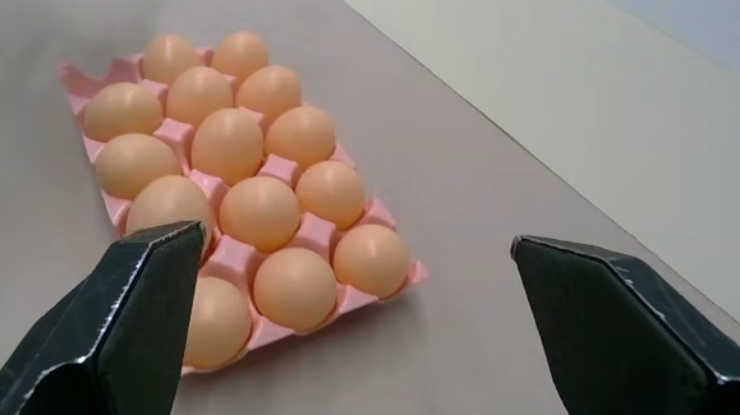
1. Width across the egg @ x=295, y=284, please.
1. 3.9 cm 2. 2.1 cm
1
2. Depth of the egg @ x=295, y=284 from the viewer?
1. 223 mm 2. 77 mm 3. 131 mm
1
